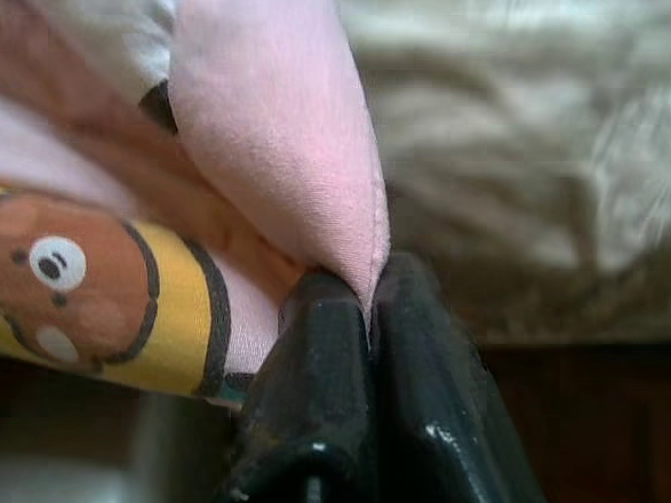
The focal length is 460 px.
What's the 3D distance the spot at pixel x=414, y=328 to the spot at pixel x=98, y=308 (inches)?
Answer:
roughly 2.9 inches
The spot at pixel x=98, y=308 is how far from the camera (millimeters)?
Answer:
102 millimeters or so.
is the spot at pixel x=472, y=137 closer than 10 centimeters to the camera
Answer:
Nope.
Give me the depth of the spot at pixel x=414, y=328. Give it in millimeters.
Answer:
65 millimeters or so.
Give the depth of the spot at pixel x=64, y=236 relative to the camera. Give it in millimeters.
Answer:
Maybe 106 millimeters.
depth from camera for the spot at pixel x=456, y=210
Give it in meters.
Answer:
I'd say 0.228 meters.
